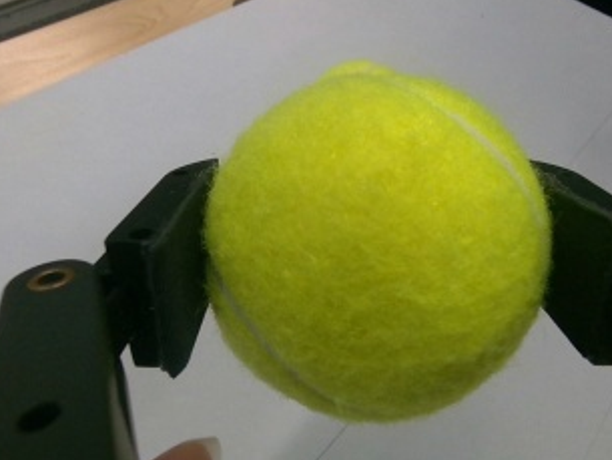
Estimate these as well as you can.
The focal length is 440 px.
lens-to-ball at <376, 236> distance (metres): 0.07
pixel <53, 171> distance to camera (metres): 0.27
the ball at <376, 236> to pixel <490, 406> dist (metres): 0.18
